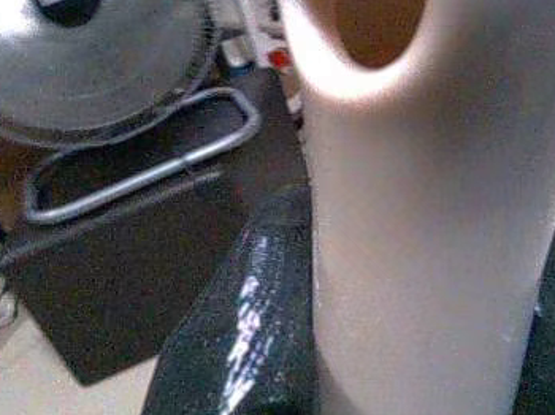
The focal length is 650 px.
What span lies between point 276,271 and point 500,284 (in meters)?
0.023

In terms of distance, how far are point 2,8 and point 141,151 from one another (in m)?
0.287

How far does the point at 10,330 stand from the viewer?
1.250 m

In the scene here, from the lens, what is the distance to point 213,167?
3.218 feet

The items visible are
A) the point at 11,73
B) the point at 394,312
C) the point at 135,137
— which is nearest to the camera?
the point at 394,312

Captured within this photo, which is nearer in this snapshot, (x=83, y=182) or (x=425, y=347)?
(x=425, y=347)

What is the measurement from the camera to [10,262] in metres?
0.954

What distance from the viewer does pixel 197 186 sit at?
967 mm

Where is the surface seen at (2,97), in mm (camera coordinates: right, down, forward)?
(-372, -151, 899)

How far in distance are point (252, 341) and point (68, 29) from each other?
91.5 centimetres

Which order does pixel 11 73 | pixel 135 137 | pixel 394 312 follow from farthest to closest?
pixel 135 137 → pixel 11 73 → pixel 394 312

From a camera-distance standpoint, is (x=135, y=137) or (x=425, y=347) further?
(x=135, y=137)

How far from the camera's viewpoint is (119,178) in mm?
992

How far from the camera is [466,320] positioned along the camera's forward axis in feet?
0.177

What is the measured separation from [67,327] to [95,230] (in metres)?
0.175

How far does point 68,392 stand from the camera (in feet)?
3.615

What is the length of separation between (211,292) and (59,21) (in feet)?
2.959

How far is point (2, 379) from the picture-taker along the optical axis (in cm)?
116.2

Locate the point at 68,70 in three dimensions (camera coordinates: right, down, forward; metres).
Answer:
(-0.287, -0.191, 0.907)

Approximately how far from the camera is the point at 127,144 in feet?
3.502

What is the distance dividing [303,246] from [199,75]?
93.0cm

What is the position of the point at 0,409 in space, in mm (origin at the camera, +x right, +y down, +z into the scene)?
(-443, 324, 1113)
